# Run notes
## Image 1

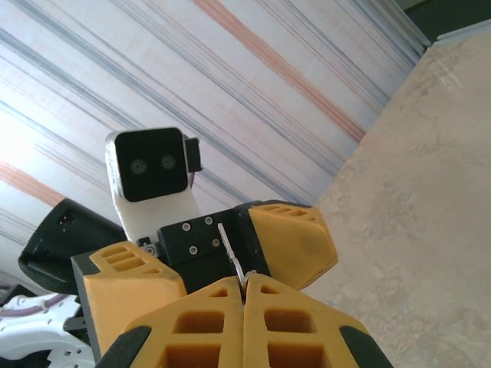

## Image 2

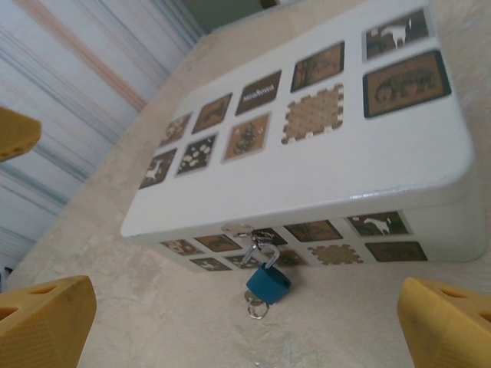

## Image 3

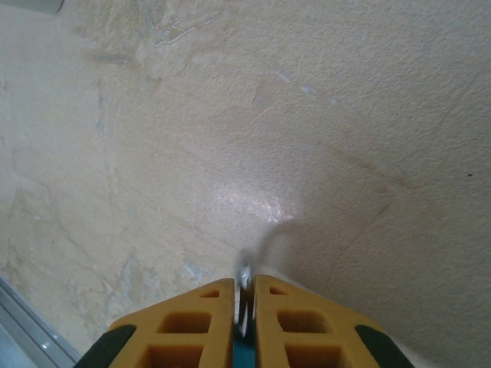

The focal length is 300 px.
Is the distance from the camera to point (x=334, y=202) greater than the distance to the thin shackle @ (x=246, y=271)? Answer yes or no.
No

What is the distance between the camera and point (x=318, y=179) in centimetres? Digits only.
9.0

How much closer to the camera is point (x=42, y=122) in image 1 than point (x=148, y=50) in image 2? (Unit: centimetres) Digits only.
15.4

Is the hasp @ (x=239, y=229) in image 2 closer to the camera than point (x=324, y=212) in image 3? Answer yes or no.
No

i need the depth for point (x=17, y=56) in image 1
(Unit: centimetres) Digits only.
58.3

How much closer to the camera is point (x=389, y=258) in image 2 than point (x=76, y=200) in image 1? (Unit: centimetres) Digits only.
46.9

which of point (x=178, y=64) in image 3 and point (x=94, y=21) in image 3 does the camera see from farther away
point (x=94, y=21) in image 3

